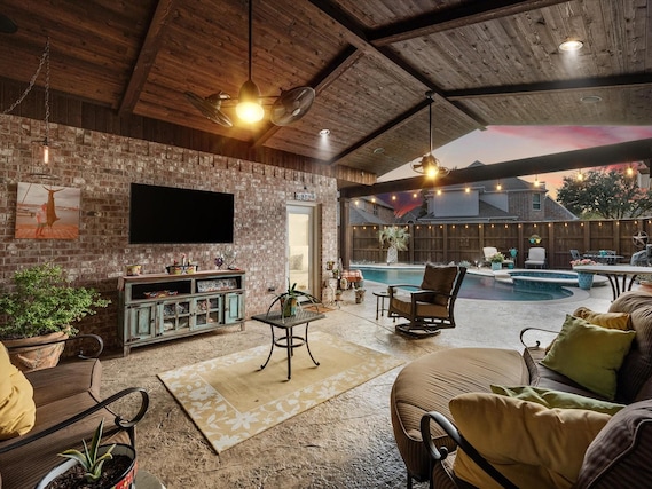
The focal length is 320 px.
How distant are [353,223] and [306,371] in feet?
47.2

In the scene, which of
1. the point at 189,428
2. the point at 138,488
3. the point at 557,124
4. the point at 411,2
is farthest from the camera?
the point at 557,124

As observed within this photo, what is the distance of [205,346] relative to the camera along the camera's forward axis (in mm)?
4185

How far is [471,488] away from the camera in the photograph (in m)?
1.02

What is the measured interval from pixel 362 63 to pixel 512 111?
8.14ft

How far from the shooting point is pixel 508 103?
445cm

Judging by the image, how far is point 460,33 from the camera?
311 cm

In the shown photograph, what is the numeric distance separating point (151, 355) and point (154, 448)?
2.02 m

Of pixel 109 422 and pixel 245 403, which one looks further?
pixel 245 403

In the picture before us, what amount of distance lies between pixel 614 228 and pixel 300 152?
38.8 feet

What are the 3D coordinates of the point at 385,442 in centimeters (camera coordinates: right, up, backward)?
(40, -133, -211)

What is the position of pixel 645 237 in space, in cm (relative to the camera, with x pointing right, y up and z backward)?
(993, 21, -938)

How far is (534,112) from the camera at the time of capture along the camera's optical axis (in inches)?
178

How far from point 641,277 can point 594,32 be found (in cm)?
886

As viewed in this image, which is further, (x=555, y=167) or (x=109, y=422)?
(x=555, y=167)

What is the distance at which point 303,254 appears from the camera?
21.9 ft

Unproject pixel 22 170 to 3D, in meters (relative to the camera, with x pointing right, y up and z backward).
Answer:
(-3.36, 0.83, -3.66)

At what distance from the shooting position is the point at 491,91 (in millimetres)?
4126

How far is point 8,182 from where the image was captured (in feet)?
11.7

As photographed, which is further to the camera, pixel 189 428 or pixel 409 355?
pixel 409 355

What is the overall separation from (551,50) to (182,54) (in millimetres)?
3804

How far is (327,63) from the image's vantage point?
3956 mm

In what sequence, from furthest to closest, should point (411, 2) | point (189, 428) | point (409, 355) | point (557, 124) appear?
point (557, 124) > point (409, 355) > point (411, 2) > point (189, 428)
